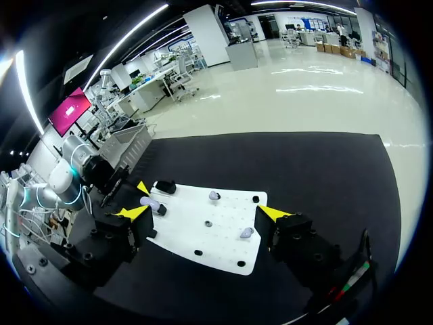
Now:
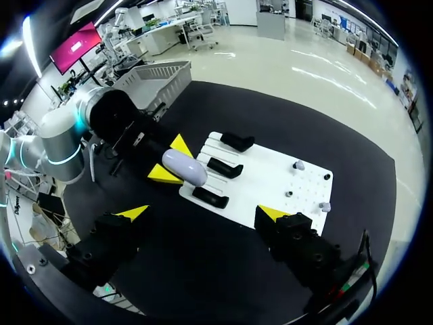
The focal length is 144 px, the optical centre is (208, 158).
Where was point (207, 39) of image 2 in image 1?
[189, 87]
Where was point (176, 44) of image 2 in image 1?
[162, 98]
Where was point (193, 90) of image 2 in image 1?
[151, 148]
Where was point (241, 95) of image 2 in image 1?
[182, 144]
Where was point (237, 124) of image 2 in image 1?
[174, 171]
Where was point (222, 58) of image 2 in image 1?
[204, 103]
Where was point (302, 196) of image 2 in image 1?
[225, 224]
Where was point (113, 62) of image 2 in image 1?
[107, 123]
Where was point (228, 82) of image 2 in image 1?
[211, 126]
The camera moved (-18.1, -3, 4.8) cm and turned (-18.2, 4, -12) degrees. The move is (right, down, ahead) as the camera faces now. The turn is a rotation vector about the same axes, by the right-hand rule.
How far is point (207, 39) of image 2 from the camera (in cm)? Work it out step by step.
In image 1: (189, 87)
Lens distortion: too large to triangulate
Estimated depth ≈ 254.4 cm
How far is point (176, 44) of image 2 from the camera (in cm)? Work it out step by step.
In image 1: (162, 98)
Lens distortion: too large to triangulate
Estimated depth ≈ 295.1 cm
